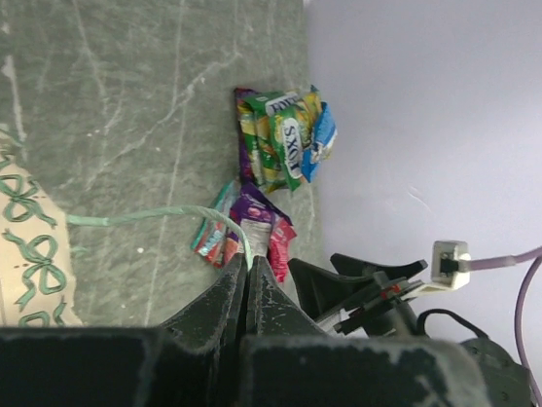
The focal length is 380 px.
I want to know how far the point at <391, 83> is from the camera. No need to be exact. approx. 79 cm
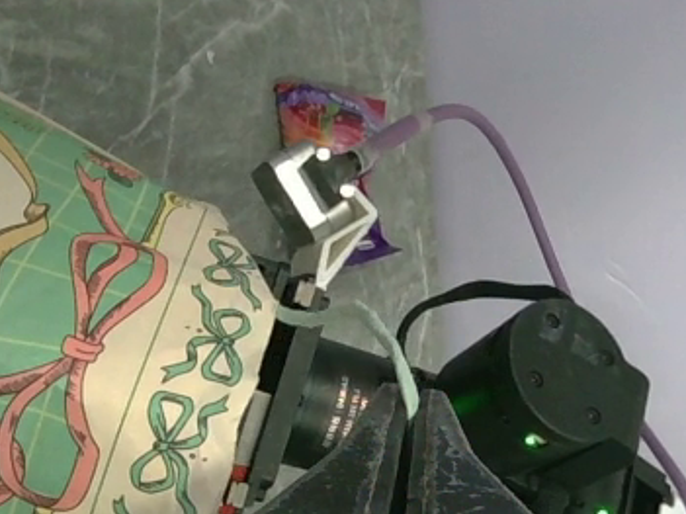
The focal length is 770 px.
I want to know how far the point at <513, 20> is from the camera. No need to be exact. approx. 87 cm
